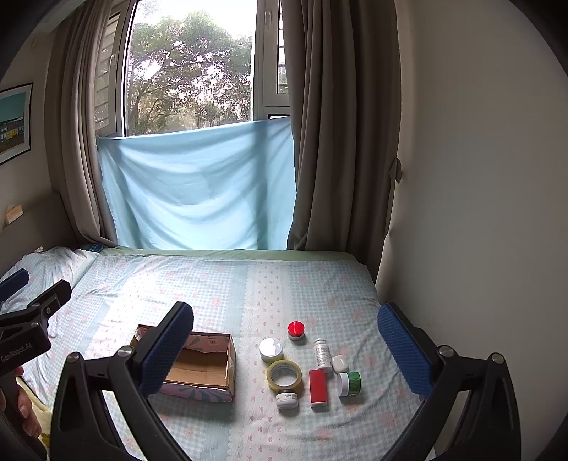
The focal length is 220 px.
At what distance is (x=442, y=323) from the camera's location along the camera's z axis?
1.806 ft

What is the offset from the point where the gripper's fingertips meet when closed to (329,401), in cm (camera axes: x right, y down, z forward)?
(12.1, 39.1, 33.4)

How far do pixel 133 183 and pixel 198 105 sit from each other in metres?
0.63

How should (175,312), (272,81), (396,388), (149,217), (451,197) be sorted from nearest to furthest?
1. (175,312)
2. (396,388)
3. (451,197)
4. (272,81)
5. (149,217)

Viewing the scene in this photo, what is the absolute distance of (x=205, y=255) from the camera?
104.2 centimetres

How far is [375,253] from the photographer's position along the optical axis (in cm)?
105.3

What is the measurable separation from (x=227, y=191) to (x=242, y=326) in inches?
29.47

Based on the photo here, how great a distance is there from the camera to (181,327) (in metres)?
0.10

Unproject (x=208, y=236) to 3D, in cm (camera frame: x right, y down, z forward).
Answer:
(-46.9, -3.7, 128.0)

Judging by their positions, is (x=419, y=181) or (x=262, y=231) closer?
(x=419, y=181)

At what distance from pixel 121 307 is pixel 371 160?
1277 mm

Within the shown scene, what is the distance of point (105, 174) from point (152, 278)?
86.7 centimetres

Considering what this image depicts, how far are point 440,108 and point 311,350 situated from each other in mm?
934

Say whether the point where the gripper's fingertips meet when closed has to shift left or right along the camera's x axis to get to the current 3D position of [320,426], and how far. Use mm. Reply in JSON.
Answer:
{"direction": "right", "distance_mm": 89}

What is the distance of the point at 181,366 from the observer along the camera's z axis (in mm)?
538

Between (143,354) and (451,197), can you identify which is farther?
(451,197)

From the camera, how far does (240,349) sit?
2.032 ft

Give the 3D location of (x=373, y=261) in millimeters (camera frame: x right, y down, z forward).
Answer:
(467, 101, 1077)

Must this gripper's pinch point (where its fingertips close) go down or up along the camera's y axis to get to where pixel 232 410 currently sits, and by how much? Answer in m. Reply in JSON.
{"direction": "down", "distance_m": 0.408}

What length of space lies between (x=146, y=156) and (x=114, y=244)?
0.63m

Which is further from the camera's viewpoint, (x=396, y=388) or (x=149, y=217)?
(x=149, y=217)

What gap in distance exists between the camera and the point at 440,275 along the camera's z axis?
599 millimetres

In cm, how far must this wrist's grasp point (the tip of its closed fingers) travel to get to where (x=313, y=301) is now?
70.2

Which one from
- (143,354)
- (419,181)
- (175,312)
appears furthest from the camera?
(419,181)

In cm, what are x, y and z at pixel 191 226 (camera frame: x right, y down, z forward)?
(-56.8, -9.7, 124.2)

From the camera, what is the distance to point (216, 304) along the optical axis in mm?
774

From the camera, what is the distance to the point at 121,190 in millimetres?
1118
